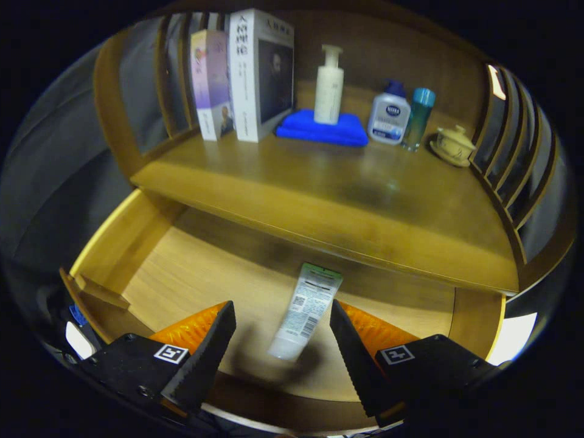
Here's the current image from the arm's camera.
point (353, 355) z distance from camera:
8 cm
camera depth of point (409, 109):
23 cm
camera range to point (305, 279):
23 cm
est. distance point (285, 240) to point (305, 279):
8 cm
point (311, 223) distance to camera:
16 cm
nearer item, point (182, 300) vs point (285, 240):
point (182, 300)
